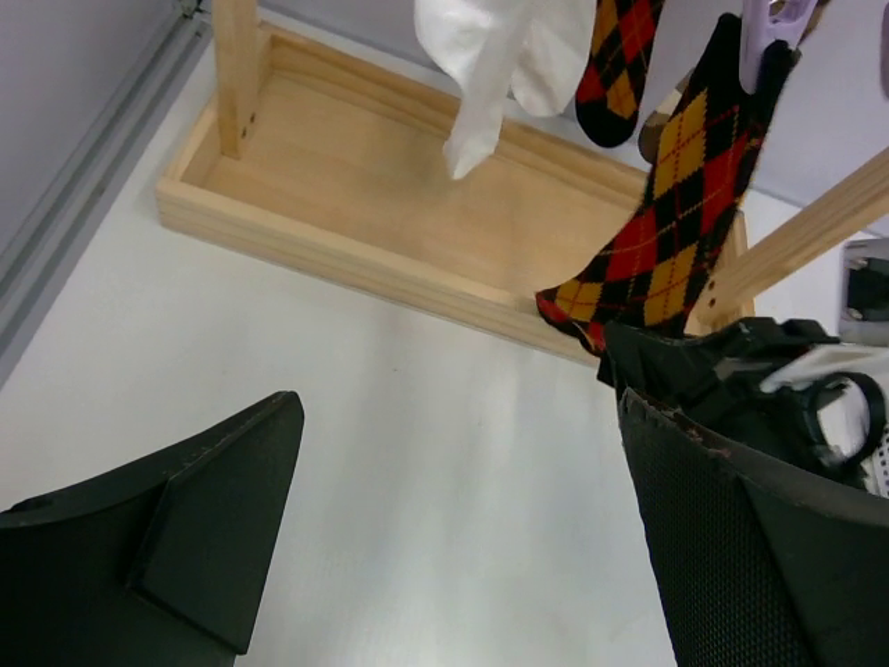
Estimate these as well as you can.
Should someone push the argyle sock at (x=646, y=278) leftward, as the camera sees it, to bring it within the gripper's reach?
Yes
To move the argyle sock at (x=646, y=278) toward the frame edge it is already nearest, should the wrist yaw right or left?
Left
